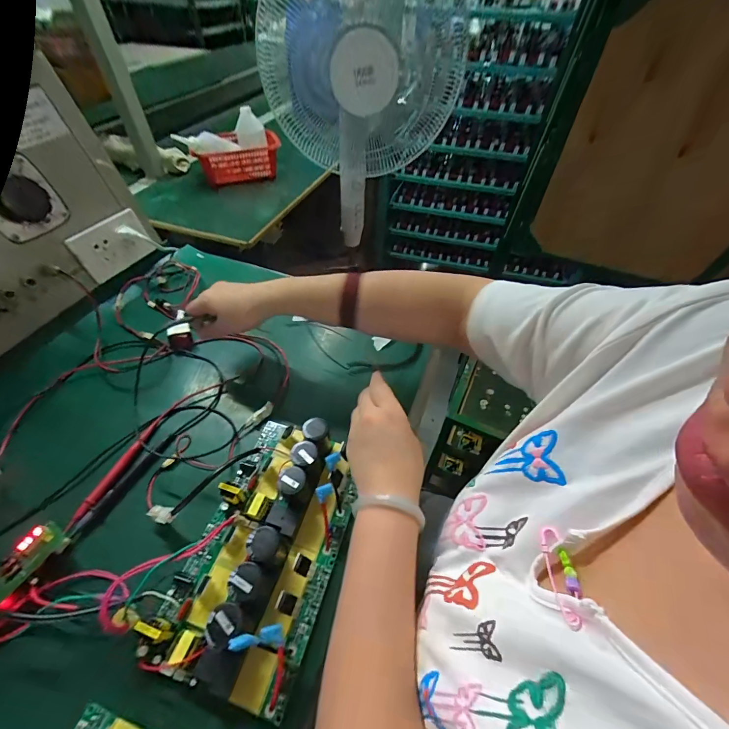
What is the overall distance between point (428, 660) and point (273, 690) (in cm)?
15.0

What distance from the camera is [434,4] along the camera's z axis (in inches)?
30.28

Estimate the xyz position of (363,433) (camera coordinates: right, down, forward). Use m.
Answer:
(-0.001, 0.068, 0.334)

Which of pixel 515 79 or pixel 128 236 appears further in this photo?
pixel 515 79

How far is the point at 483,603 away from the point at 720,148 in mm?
916

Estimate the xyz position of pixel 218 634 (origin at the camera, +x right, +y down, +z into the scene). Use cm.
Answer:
(-11.4, 21.2, 26.8)

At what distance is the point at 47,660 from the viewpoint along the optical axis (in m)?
0.294

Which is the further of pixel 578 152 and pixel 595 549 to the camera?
pixel 578 152

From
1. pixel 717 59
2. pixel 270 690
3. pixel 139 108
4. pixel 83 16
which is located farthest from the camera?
pixel 139 108

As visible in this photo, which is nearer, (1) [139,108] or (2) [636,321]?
(2) [636,321]

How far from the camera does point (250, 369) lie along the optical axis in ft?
1.618

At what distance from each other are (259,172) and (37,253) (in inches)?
21.13

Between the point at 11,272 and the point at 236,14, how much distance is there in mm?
2183

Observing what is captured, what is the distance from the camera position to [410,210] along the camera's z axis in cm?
127.7

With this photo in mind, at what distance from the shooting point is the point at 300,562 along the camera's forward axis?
324mm

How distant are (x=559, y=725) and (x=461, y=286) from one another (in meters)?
0.341

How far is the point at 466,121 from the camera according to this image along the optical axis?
3.433ft

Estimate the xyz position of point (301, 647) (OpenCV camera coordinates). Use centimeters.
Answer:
(-5.6, 25.0, 30.1)

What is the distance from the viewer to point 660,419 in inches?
8.43

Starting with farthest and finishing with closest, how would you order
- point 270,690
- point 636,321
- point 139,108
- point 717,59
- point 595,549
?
point 139,108 → point 717,59 → point 270,690 → point 636,321 → point 595,549

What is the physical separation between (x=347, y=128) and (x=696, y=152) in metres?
0.675

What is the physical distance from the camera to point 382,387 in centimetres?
36.9

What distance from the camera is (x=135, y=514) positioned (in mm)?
373
